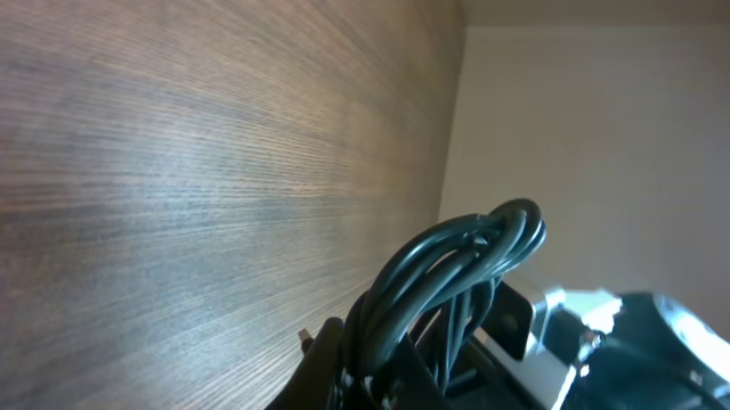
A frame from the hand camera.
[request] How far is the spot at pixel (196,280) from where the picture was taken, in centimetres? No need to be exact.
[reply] 22 centimetres
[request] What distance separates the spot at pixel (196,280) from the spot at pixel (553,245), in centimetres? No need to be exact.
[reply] 78 centimetres
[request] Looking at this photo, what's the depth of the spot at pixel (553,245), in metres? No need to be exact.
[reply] 0.80 metres
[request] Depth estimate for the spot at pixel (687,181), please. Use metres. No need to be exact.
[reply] 0.72 metres
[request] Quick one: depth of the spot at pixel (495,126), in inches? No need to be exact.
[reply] 33 inches
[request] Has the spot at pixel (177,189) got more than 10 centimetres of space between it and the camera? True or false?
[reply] true
